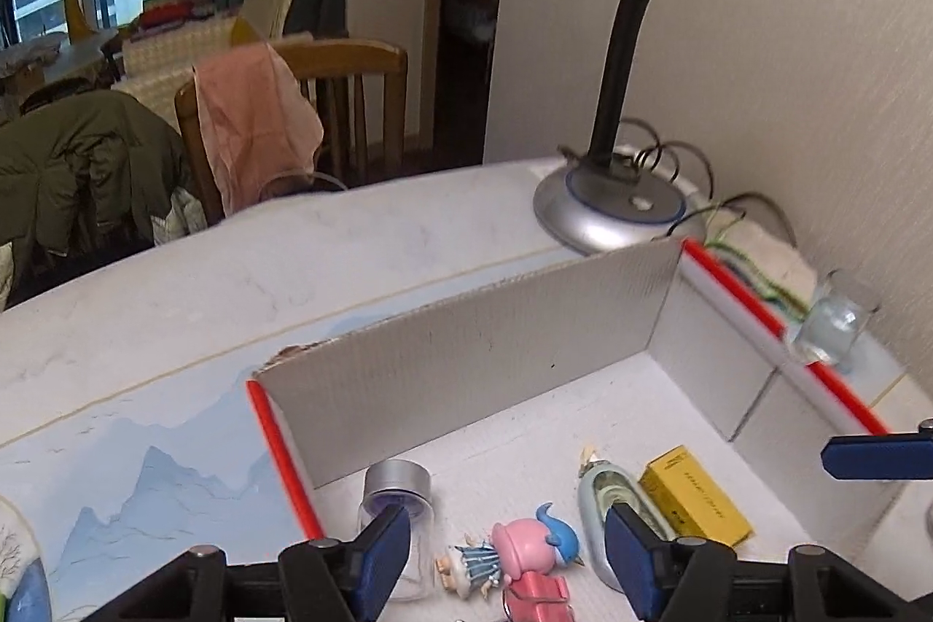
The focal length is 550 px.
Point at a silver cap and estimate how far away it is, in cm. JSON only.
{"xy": [394, 473], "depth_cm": 29.0}
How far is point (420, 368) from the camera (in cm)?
30.1
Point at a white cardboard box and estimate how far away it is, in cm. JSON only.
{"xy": [641, 351], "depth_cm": 42.7}
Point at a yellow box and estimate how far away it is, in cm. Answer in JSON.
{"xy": [673, 480], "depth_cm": 31.3}
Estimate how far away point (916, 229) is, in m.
0.453
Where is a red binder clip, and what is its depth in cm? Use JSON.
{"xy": [536, 601], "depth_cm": 27.1}
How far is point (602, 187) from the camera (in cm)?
53.6
